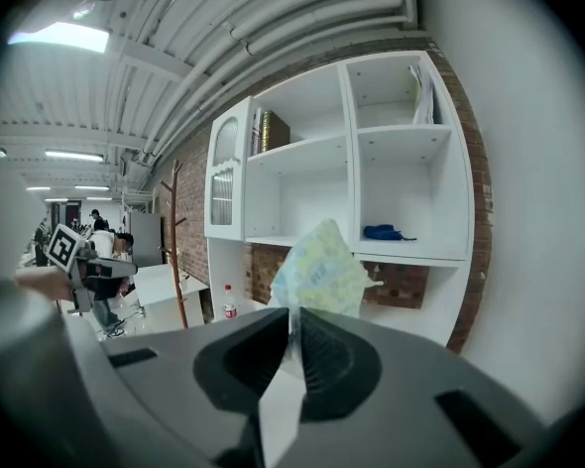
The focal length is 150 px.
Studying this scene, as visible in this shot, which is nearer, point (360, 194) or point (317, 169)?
point (360, 194)

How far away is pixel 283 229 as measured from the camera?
760mm

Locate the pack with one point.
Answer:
(318, 268)

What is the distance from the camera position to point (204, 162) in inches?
50.76

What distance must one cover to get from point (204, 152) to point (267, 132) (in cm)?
117.9

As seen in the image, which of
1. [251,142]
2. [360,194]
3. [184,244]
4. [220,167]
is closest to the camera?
[360,194]

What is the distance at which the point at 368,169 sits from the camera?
1.745 ft

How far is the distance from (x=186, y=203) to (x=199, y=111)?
3.393ft

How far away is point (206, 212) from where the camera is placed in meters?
0.685

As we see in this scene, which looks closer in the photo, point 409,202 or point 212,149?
point 409,202

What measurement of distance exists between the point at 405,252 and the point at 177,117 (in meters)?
2.237

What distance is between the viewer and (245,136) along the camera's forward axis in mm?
534

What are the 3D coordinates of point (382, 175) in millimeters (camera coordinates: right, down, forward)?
(347, -228, 509)

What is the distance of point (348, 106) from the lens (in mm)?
347

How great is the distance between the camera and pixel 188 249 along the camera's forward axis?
1.507m

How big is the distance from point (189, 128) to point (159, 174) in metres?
1.566

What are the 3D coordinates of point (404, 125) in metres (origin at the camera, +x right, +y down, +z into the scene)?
(0.287, -0.277, 0.281)

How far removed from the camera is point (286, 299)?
112mm
